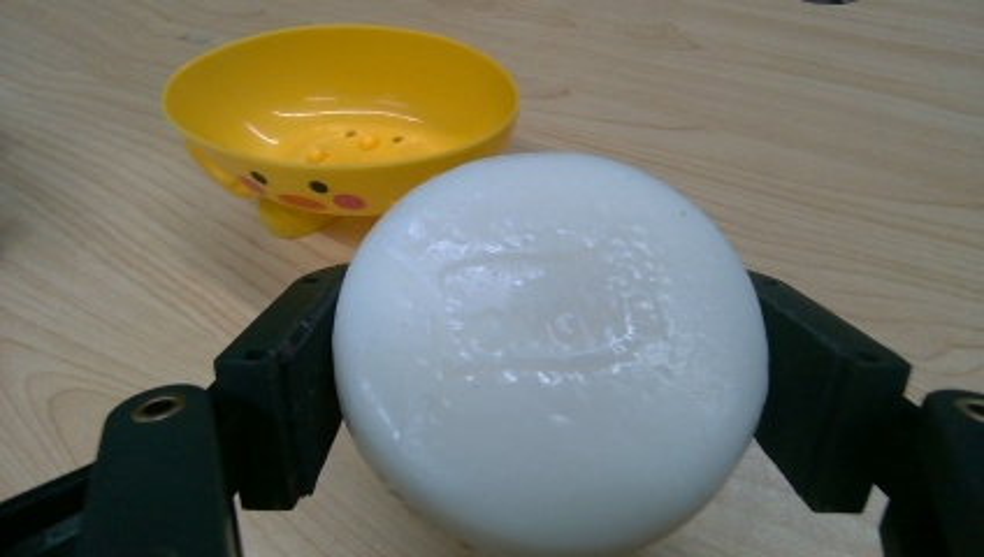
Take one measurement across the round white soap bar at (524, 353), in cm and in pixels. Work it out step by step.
Physical size ≈ 6.3 cm
Opposite edges: (335, 353), (767, 353)
Size in the image = 767 − 335 = 432 px
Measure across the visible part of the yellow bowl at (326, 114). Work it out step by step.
Physical size ≈ 10.5 cm
Opposite edges: (195, 158), (506, 73)
Size in the image = √((506 − 195)² + (158 − 73)²) = 322 px
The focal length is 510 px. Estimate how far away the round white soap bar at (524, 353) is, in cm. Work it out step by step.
Distance from the camera = focal length × physical size / size in the image = 510 × 6.3 / 432 = 7.4 cm
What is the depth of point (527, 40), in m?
0.275
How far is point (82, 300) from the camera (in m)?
0.198
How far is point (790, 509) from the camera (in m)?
0.137
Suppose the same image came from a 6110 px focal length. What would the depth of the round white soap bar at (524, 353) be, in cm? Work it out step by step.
Distance from the camera = focal length × physical size / size in the image = 6110 × 6.3 / 432 = 89.1 cm
